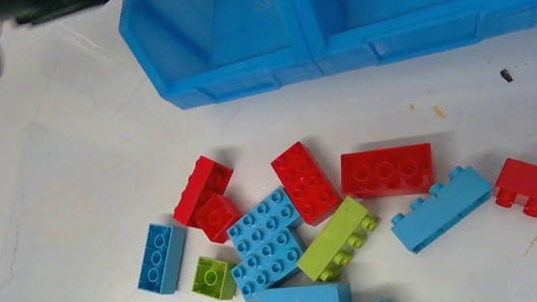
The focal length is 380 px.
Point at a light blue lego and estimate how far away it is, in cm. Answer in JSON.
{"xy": [452, 200], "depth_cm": 23.7}
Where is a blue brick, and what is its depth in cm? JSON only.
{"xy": [164, 243], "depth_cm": 35.7}
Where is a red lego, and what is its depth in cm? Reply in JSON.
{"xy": [532, 186], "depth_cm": 21.8}
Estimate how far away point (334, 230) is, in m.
0.27
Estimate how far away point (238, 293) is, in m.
0.33
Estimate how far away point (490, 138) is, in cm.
26.2
